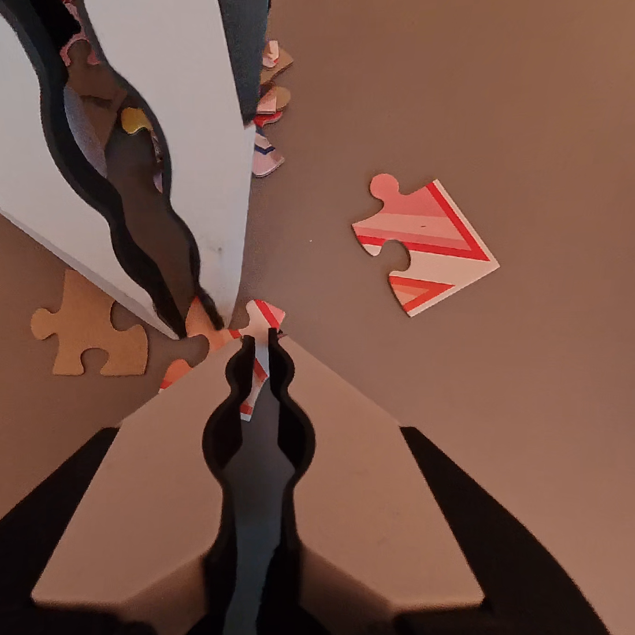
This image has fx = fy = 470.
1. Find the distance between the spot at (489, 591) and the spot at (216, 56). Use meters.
0.109
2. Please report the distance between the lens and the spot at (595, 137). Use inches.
7.2
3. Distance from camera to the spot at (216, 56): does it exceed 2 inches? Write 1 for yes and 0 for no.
1
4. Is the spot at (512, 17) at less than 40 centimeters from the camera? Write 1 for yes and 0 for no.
1
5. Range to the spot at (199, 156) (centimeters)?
11.3
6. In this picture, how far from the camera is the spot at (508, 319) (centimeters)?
16.0
